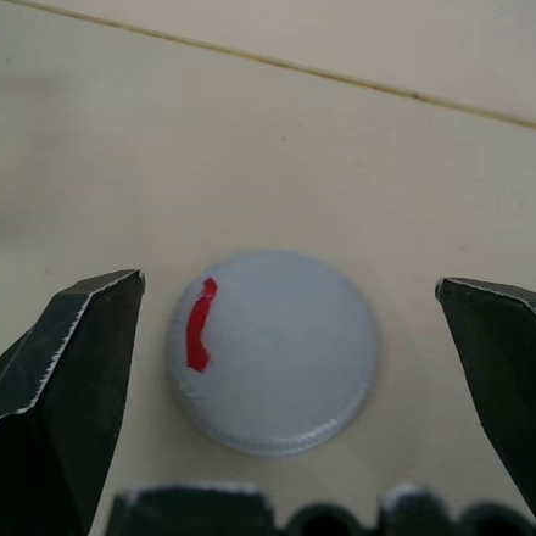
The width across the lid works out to 52 millimeters.
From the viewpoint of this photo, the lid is 114 millimeters away.
